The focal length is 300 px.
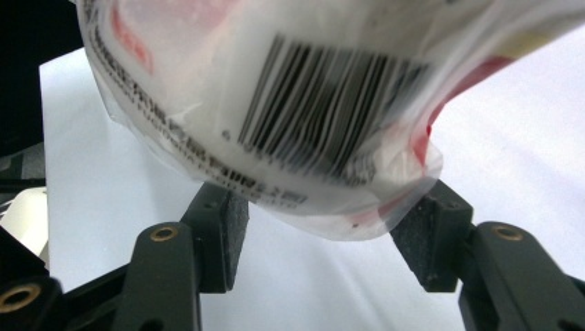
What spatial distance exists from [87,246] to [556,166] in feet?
0.890

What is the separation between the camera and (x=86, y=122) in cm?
24.9

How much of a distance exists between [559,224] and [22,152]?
66.73 inches

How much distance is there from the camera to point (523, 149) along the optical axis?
0.168 metres

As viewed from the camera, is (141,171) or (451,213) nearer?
(451,213)

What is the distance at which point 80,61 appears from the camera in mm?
304

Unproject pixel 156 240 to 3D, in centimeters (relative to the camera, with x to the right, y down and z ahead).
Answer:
(-3.0, 1.7, 6.6)

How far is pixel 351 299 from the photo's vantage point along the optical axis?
5.47 inches

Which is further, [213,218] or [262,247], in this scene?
[262,247]

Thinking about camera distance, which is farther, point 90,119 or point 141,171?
point 90,119

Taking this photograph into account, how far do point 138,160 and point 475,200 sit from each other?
0.215 m

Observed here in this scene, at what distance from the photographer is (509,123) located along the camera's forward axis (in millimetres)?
180

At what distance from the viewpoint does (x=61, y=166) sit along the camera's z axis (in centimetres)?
22.5

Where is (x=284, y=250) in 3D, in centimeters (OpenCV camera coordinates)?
(-0.3, 4.4, 15.8)

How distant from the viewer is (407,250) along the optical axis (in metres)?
0.087

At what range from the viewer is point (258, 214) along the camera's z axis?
0.173 m
